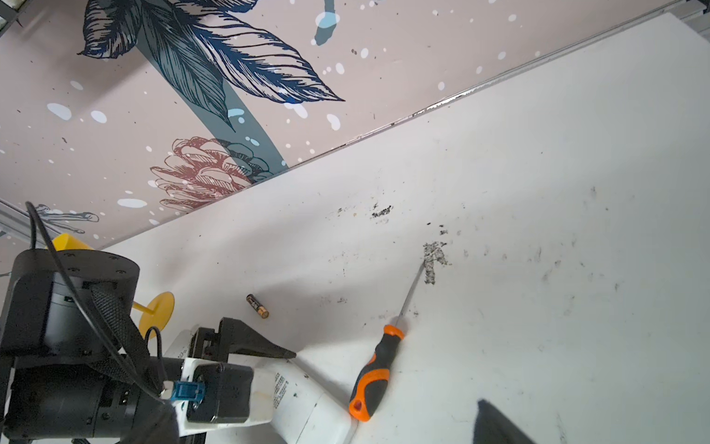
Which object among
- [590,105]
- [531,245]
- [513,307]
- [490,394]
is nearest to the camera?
[490,394]

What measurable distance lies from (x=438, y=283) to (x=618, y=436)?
0.15 metres

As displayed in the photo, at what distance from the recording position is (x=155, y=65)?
0.44 meters

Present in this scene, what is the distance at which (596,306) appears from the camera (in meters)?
0.25

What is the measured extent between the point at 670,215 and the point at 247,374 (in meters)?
0.34

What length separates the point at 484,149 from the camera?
381mm

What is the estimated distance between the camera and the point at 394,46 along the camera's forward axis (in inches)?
17.14

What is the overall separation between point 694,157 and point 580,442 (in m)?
0.23

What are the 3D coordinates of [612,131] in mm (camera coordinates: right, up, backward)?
(244, 80, -329)

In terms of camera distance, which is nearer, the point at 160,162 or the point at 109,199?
the point at 160,162

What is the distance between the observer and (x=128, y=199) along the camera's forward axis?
24.79 inches

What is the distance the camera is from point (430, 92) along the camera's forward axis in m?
0.48

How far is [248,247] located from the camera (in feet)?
1.52

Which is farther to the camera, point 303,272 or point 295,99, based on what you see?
point 295,99

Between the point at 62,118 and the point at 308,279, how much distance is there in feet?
1.66

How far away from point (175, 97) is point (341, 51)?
26.9 centimetres

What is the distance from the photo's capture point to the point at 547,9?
1.334 ft

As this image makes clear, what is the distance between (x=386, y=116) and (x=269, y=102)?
183 millimetres

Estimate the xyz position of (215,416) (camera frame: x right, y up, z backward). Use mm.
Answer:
(-84, -109, -175)

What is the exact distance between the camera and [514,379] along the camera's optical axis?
246 millimetres

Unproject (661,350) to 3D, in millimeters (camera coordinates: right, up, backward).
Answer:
(203, -81, -225)

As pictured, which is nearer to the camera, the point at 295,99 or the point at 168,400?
the point at 168,400

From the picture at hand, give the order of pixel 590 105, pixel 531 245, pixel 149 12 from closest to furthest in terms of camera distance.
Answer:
1. pixel 531 245
2. pixel 590 105
3. pixel 149 12
